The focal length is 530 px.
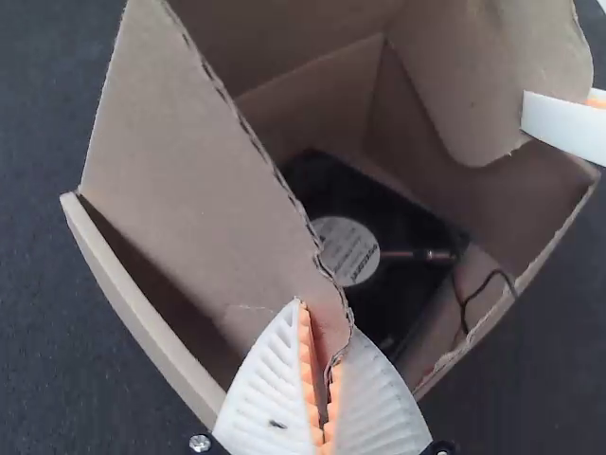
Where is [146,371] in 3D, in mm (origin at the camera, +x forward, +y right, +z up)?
(224, -84, -62)

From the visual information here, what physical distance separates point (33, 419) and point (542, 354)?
31.2 centimetres

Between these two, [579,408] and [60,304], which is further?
[579,408]

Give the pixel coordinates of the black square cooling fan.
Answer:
(356,248)

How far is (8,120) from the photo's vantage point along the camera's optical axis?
8.85 inches

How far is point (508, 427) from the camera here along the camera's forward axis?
29.6 centimetres

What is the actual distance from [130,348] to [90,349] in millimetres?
20

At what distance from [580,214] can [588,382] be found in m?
0.134

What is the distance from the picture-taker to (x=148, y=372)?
0.735 ft

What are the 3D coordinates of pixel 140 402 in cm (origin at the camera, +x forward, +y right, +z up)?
(21.8, -8.6, -7.7)

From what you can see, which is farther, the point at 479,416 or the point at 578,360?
the point at 578,360

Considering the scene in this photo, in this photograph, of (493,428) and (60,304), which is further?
(493,428)

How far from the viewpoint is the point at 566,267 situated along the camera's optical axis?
35.1cm

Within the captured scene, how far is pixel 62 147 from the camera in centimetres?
23.5

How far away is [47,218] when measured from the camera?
0.223 metres

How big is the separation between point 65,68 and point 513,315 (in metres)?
0.315

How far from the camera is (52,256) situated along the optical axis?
0.720 ft

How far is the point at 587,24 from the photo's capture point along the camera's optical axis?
484 millimetres
